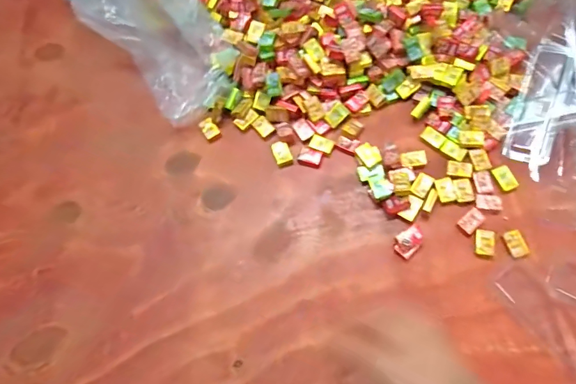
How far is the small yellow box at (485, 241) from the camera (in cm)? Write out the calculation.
Opposite edges: (485, 229), (485, 258)
Physical span: about 2.8 cm
Apparent span = 258 - 229 = 29 px
Focal length: about 410 px
Depth = focal length * physical span / apparent span = 410 * 2.8 / 29 = 39.6 cm
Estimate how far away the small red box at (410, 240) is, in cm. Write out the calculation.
Opposite edges: (419, 228), (395, 253)
Physical span: about 3.4 cm
Apparent span = sqrt((419 - 395)^2 + (253 - 228)^2) = 35 px
Depth = focal length * physical span / apparent span = 410 * 3.4 / 35 = 39.8 cm
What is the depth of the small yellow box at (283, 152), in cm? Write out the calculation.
Opposite edges: (276, 141), (287, 166)
Physical span: about 2.9 cm
Apparent span = sqrt((287 - 276)^2 + (166 - 141)^2) = 27 px
Depth = focal length * physical span / apparent span = 410 * 2.9 / 27 = 44.0 cm
